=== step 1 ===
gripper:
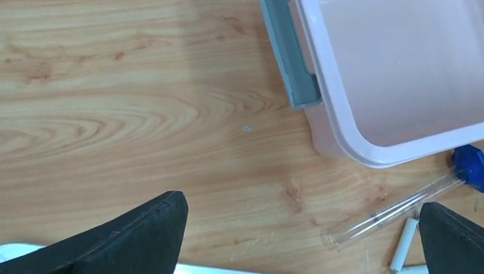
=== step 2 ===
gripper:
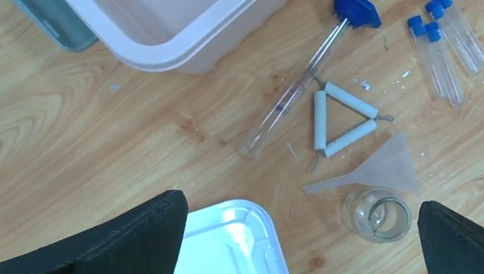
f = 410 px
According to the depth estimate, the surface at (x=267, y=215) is 36 cm from the camera.
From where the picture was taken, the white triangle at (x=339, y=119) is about 38 cm away.
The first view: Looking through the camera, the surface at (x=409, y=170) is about 40 cm away.
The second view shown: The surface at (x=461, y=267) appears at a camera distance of 10 cm.
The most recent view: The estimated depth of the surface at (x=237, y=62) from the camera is 39 cm.
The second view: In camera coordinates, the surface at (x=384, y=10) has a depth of 38 cm.
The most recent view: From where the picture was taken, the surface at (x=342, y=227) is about 37 cm away.
